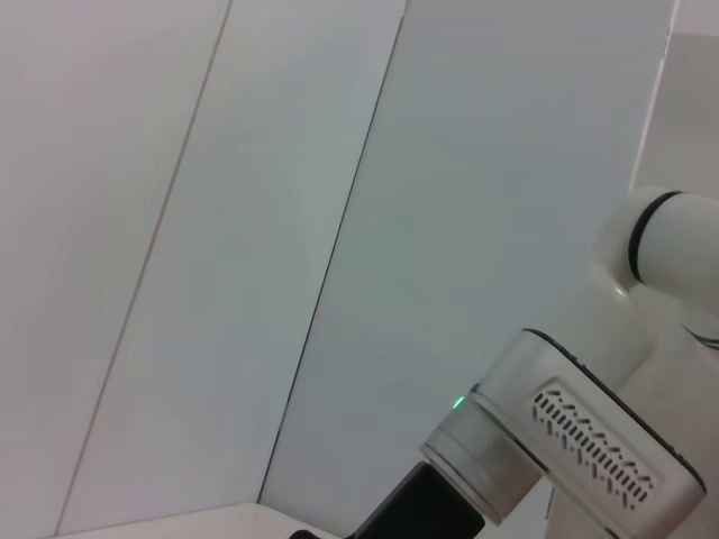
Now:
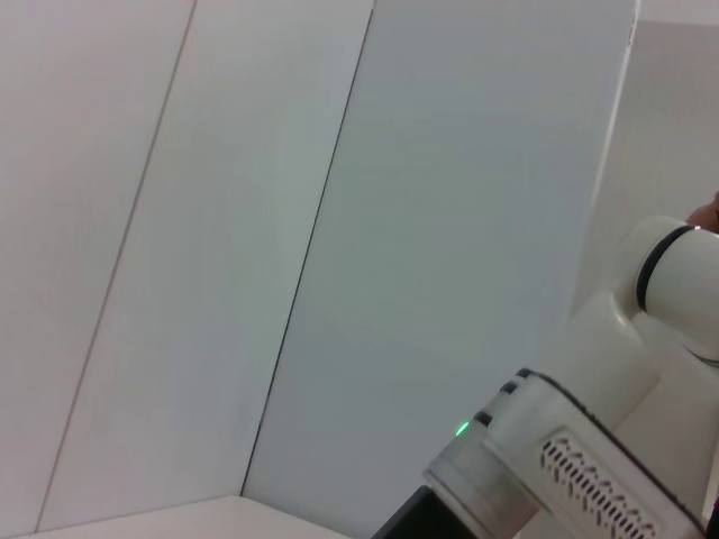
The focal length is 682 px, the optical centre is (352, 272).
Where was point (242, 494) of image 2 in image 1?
[258, 501]
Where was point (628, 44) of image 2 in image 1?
[666, 54]
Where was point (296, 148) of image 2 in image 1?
[323, 152]
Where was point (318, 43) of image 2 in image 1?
[349, 45]
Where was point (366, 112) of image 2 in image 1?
[395, 117]
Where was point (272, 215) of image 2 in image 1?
[298, 218]
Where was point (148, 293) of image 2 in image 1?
[174, 295]
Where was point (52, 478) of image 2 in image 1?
[72, 481]
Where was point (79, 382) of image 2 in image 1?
[102, 384]
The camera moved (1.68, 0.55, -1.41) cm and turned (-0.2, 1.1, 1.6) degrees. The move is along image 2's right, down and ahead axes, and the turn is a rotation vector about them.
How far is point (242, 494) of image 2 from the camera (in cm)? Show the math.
In image 1: (258, 501)
Lens distortion: small
Corrected for the turn = (258, 501) rotated by (0.2, -1.1, -1.6) degrees = (251, 502)
Disparity in x = 251 − 242 = 9 px, too small to triangulate
Estimated depth ≈ 101.8 cm
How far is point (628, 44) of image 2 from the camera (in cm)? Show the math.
In image 1: (666, 54)
Lens distortion: small
Corrected for the turn = (666, 54) rotated by (0.2, -1.1, -1.6) degrees = (644, 45)
Disparity in x = 644 − 628 = 16 px
Pixels from centre = 644 − 352 = 292 px
Depth = (focal length × move right − pixels from centre × move ahead) / disparity = (682 × 1.68 − 292 × (-1.41)) / 16 = (1145.76 − (-411.72)) / 16 = 1557.48 / 16 = 97.3 cm
